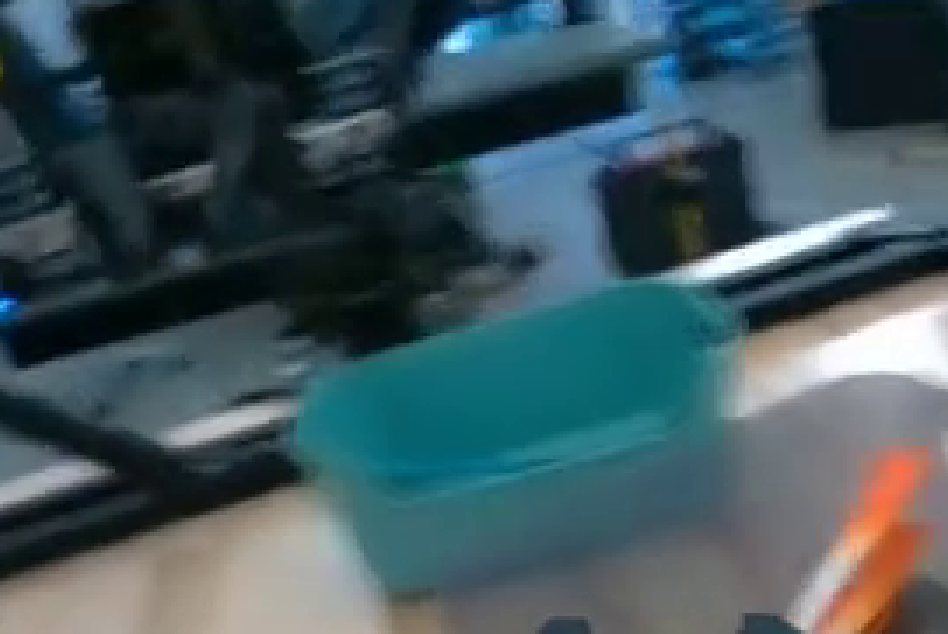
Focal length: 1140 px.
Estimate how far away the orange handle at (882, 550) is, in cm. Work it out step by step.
Actual size ≈ 3.3 cm
Edge pixels: (840, 526), (916, 570)
Size in pixels = sqrt((916 - 840)^2 + (570 - 526)^2) = 88 px
Distance = focal length * actual size / size in pixels = 1140 * 3.3 / 88 = 42.8 cm
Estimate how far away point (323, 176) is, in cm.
50.6
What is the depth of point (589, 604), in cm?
49.4
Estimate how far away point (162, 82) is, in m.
0.47
